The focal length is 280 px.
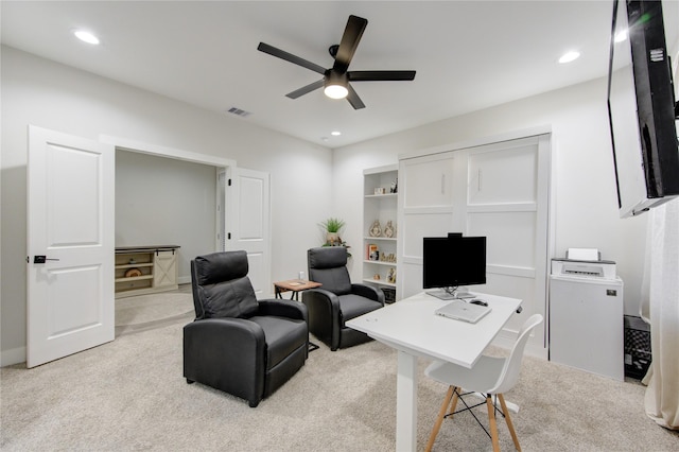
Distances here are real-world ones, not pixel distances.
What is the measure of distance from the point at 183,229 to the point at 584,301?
6.80m

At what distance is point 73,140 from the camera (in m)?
2.77

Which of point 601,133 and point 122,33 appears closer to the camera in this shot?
point 122,33

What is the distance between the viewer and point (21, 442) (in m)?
1.68

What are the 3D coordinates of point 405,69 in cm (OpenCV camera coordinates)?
(67, -159, 285)

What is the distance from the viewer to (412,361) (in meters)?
1.43

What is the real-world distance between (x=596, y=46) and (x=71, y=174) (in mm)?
4987

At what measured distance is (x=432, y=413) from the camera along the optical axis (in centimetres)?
196

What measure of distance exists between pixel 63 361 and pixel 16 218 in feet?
4.69

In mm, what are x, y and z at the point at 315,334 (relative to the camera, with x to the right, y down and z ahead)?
(-273, 1245, 3205)

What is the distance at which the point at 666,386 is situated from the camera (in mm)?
1870

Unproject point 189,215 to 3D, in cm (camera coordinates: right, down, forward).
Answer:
(-337, -23, 629)

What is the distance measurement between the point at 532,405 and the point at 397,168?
3119mm

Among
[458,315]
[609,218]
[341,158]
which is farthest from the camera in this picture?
[341,158]

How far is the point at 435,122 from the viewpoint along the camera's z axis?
419 centimetres

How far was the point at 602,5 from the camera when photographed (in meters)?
1.96

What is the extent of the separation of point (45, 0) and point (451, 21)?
299 centimetres

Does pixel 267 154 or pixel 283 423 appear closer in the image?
pixel 283 423

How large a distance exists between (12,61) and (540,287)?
18.0 ft

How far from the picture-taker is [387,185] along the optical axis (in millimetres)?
4754

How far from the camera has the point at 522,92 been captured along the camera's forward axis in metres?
3.26

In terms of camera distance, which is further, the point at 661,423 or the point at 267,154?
the point at 267,154

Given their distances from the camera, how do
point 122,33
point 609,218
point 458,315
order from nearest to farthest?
1. point 458,315
2. point 122,33
3. point 609,218
